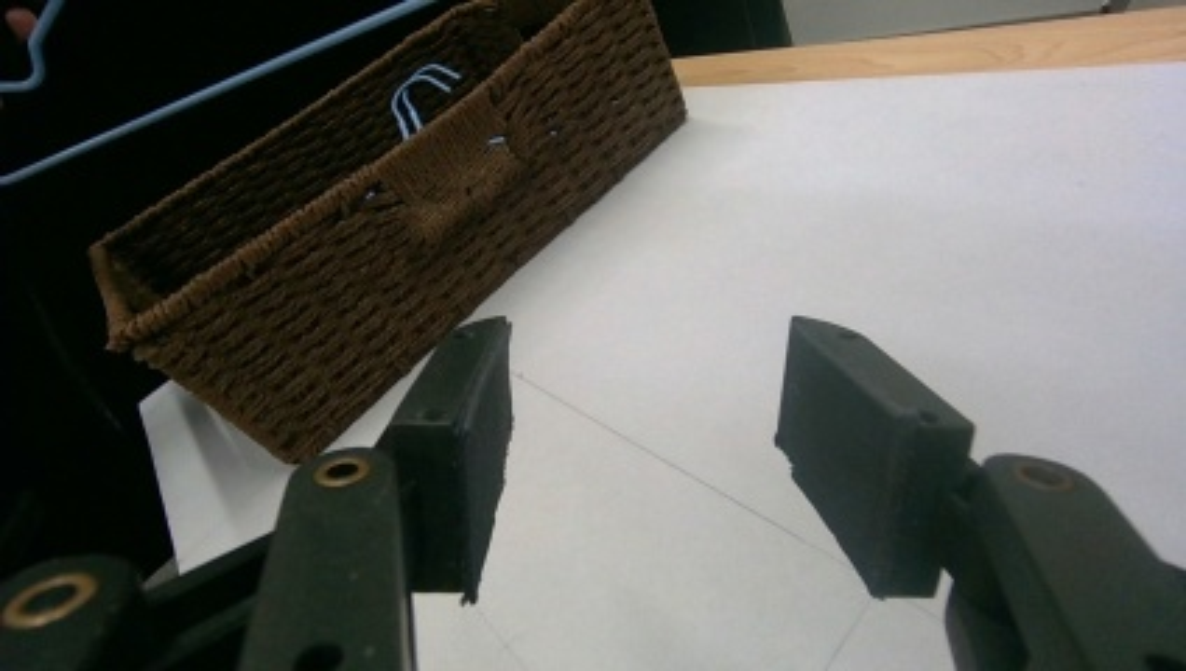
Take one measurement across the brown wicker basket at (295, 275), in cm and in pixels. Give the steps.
Physical size ~ 36.8 cm
Edges: (166, 374), (664, 47)
Size in the image = sqrt((664 - 166)**2 + (374 - 47)**2) = 596 px
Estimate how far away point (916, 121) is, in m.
0.340
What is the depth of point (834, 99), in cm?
39.8
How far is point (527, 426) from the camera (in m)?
0.299
